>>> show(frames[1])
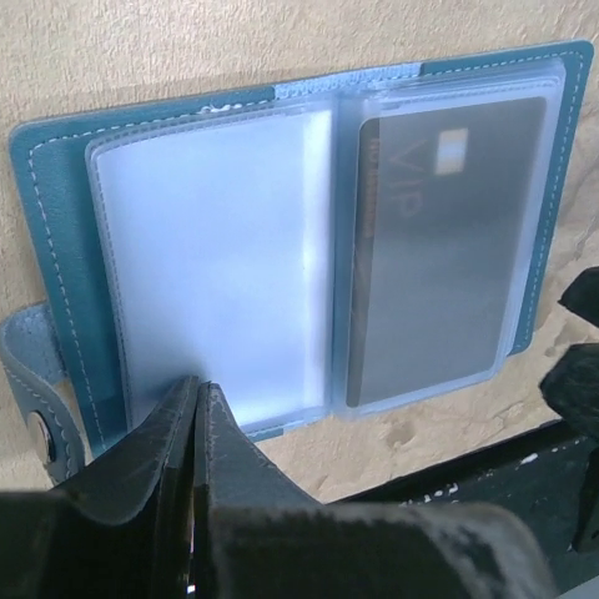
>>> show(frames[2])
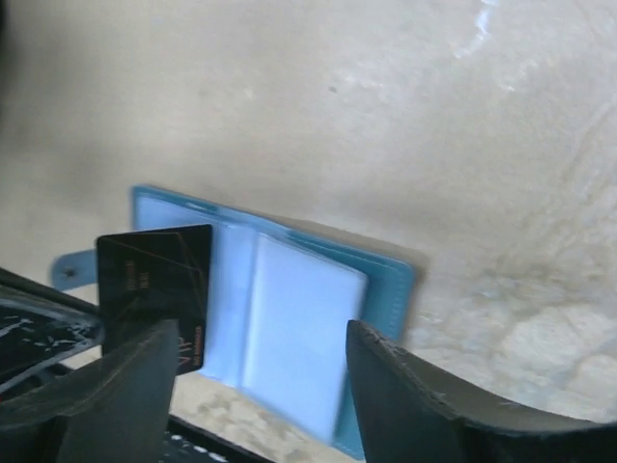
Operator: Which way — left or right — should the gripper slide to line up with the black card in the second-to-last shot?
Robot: Right
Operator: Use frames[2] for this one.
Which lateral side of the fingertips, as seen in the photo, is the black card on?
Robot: Left
